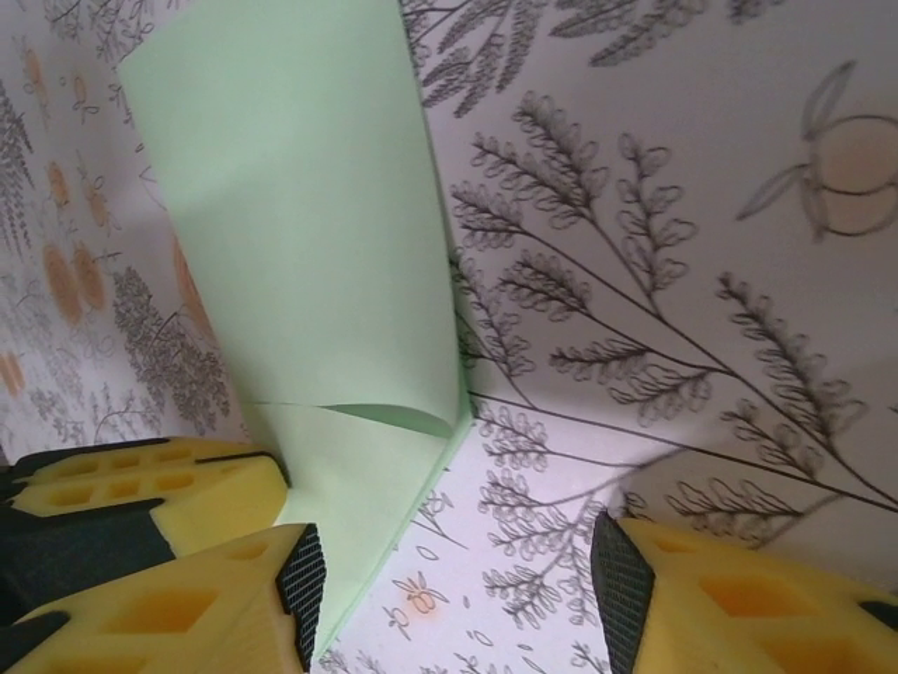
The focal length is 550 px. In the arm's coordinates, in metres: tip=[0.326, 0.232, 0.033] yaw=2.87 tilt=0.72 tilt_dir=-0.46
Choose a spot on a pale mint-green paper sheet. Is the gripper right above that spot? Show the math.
Pale mint-green paper sheet: pixel (275, 108)
Spot straight below the gripper: (527, 491)
Offset right in the image ≈ -0.068 m
Offset up in the image ≈ 0.074 m
Image right, in the arm's axes = (cos(yaw), sin(yaw)) = (cos(2.87), sin(2.87)) = (-0.963, 0.268)
Image up, in the arm's axes = (-sin(yaw), cos(yaw)) = (-0.268, -0.963)
Move = offset right · image right + offset up · image up = -0.068 · (-0.963, 0.268) + 0.074 · (-0.268, -0.963) = (0.046, -0.089) m
Goal = tip + move = (0.326, 0.232) + (0.046, -0.089) = (0.372, 0.143) m
Distance to move = √(0.046² + (-0.089)²) = 0.100 m
Lined up (within 0.02 m)? 0.100 ≥ 0.02, so no
